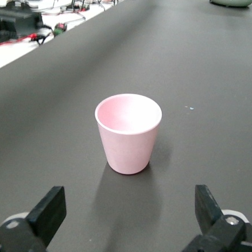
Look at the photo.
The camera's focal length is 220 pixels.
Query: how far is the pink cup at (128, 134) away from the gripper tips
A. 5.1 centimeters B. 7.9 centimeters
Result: B
